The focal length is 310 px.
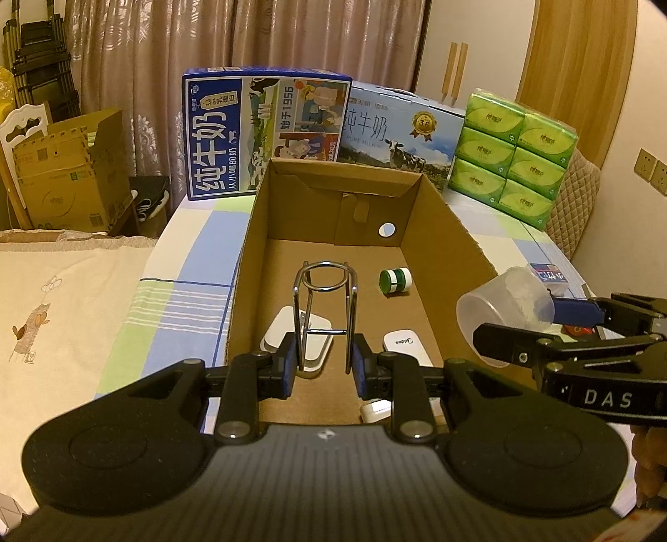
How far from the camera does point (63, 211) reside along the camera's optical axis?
0.807 metres

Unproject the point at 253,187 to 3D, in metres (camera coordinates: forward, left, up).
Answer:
(0.541, 0.130, 0.139)

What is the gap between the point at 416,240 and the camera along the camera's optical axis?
1.374 ft

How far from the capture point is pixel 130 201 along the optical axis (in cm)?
110.6

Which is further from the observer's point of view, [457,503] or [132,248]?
[132,248]

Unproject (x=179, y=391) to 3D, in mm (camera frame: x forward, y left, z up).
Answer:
(73, 40, -35)

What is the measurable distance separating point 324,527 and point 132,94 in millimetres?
1785

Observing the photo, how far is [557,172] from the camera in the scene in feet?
1.717

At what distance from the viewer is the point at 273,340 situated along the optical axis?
11.20 inches

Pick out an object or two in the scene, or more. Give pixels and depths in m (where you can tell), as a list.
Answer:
- green-and-white jar (395, 280): 0.380 m
- wire metal holder (325, 288)
- open cardboard box (455, 225): 0.317 m
- cup (505, 309): 0.156 m
- white remote (404, 346)
- white adapter (279, 338)

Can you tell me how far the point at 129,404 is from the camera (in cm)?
6.0

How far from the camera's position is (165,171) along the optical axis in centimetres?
150.8

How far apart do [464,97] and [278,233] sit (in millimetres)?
886

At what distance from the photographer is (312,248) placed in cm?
45.0

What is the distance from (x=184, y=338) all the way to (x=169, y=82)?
4.780 ft

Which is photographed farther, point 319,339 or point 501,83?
point 501,83

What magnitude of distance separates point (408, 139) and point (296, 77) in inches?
9.74

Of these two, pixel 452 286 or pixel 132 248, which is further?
pixel 132 248
